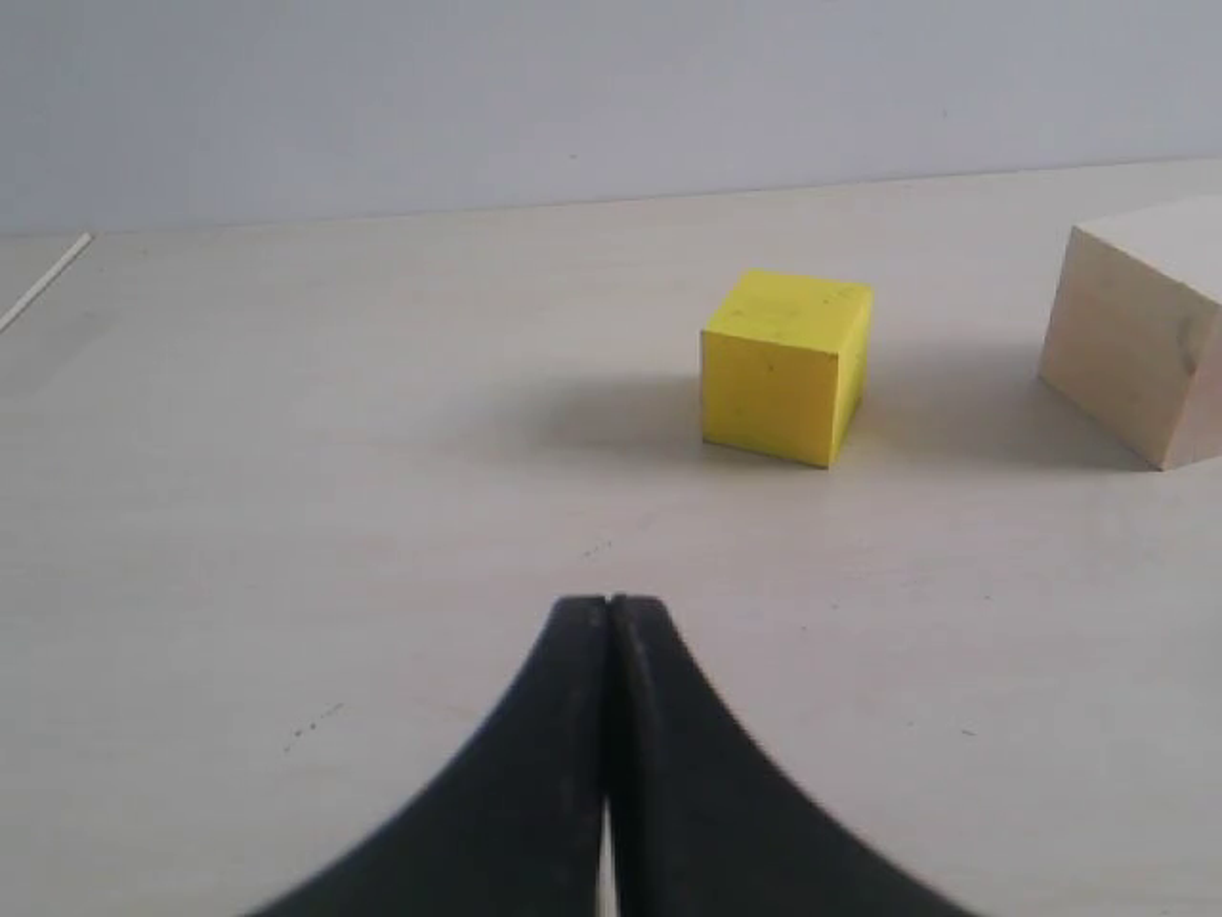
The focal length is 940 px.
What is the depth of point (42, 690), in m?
0.340
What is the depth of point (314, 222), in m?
0.664
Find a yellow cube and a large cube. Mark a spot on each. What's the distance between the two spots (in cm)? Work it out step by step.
Yellow cube: pixel (783, 365), depth ≈ 38.9 cm
Large cube: pixel (1144, 335), depth ≈ 38.8 cm
Offset across the image ≈ 14.7 cm
Depth offset = 38.9 - 38.8 = 0.1 cm
Distance = √(offset across the image² + depth offset²) = √(14.7² + 0.1²) = 14.7 cm
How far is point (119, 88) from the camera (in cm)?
60.4
